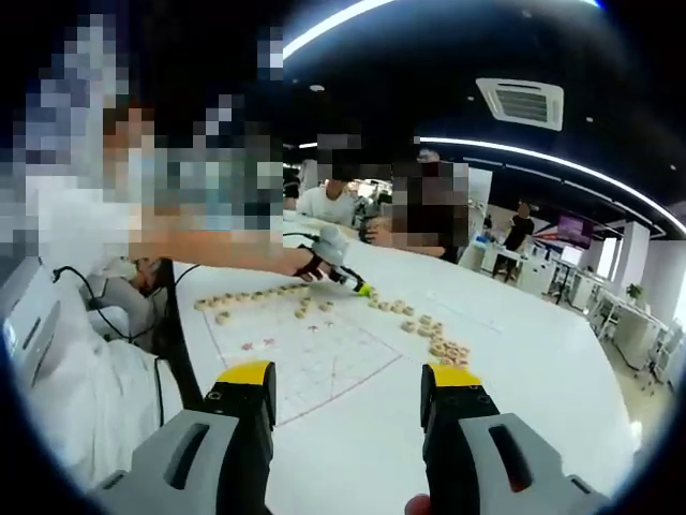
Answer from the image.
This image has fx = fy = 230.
> the spot at (255,438) or the spot at (209,358) nearer to camera
the spot at (255,438)
> depth from camera for the spot at (229,397)
Give it in millimeters. A rough figure will do.
69 mm
> Is the distance from the camera to the spot at (441,376) smaller than the distance from the camera to the spot at (263,296)? Yes or no?
yes
